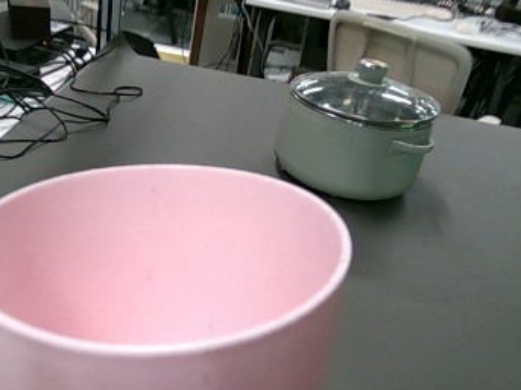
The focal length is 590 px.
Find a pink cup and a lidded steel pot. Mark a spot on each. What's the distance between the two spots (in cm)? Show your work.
Pink cup: at (155, 375), depth ~ 8.4 cm
Lidded steel pot: at (359, 134), depth ~ 85.7 cm
Offset in the image plane ~ 30.3 cm
Depth offset = 85.7 - 8.4 = 77.3 cm
Distance = sqrt(offset in the image plane**2 + depth offset**2) = sqrt(30.3**2 + 77.3**2) = 83.0 cm
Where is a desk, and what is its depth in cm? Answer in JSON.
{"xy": [508, 346], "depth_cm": 69.2}
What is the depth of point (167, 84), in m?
1.276
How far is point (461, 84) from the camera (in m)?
1.558
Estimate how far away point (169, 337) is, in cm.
15.7
